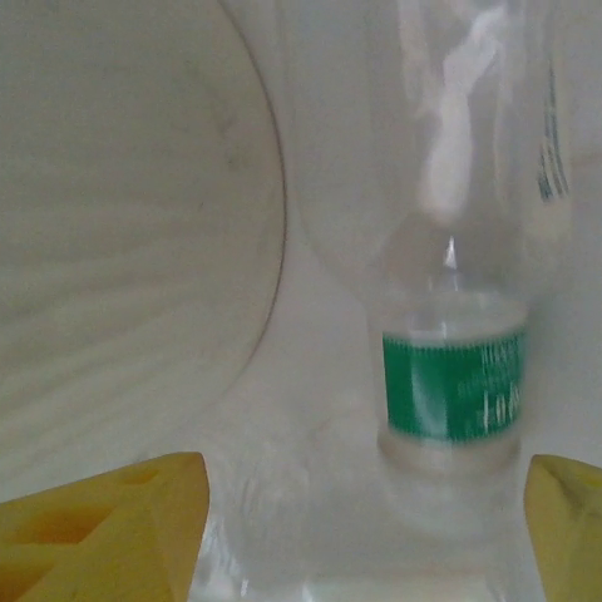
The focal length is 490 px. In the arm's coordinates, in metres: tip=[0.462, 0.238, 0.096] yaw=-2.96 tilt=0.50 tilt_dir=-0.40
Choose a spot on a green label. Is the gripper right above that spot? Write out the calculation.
Green label: at (453, 394)
Going straight down, the gripper lands at: (419, 413)
Gap right in the picture ≈ 0.008 m
Gap up in the picture ≈ 0.007 m
Picture right, in the arm's axes = (cos(yaw), sin(yaw)) = (cos(-2.96), sin(-2.96)) = (-0.984, -0.181)
Picture up, in the arm's axes = (-sin(yaw), cos(yaw)) = (0.181, -0.984)
Move = gap right * picture right + gap up * picture up = 0.008 * (-0.984, -0.181) + 0.007 * (0.181, -0.984) = (-0.007, -0.008) m
Target = tip + move = (0.462, 0.238) + (-0.007, -0.008) = (0.455, 0.230) m
Length of the move = sqrt((-0.007)^2 + (-0.008)^2) = 0.011 m
Lined up (within 0.02 m)? 0.011 < 0.02, so yes
